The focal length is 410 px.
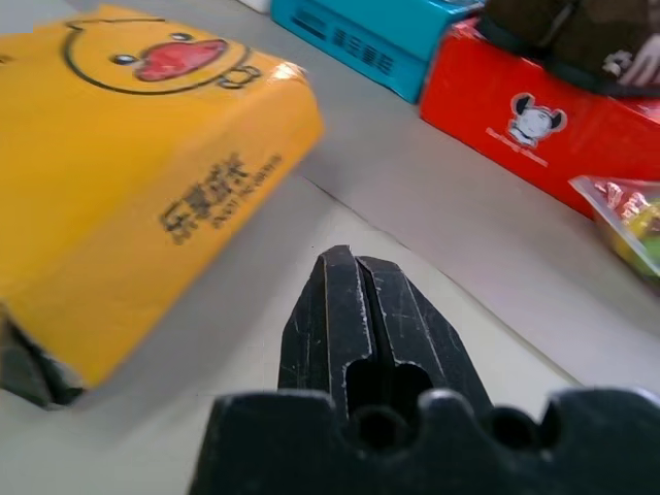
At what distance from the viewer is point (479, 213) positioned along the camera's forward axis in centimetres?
27.5

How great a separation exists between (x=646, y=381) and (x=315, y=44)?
1.292 ft

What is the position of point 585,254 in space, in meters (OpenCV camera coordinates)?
(0.173, 0.005, 0.267)

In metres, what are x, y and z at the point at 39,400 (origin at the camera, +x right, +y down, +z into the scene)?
(-0.099, 0.053, 0.139)

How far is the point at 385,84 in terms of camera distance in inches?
15.44

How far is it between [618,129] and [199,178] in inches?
10.75

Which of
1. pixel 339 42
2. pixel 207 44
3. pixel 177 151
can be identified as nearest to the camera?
pixel 177 151

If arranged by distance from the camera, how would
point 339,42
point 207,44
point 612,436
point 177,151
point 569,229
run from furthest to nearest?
point 339,42 > point 569,229 > point 207,44 > point 177,151 > point 612,436

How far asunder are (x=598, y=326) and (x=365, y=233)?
0.140 metres

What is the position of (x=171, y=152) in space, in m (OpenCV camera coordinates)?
(-0.054, -0.034, 0.144)

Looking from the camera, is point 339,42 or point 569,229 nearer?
point 569,229

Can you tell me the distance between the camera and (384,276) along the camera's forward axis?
8.2cm

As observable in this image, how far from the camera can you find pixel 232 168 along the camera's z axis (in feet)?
0.549

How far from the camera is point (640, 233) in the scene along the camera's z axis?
0.795 feet

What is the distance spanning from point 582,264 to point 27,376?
0.963 ft

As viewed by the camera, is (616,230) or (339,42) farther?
(339,42)

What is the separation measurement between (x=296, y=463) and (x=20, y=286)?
10.1 centimetres

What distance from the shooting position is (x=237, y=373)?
16.3 centimetres

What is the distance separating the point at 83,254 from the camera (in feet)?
0.393

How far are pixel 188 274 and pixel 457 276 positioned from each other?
14.7cm

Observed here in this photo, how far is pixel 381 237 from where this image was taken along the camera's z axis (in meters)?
0.237

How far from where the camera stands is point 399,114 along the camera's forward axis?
1.183 feet

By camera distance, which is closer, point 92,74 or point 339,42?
point 92,74
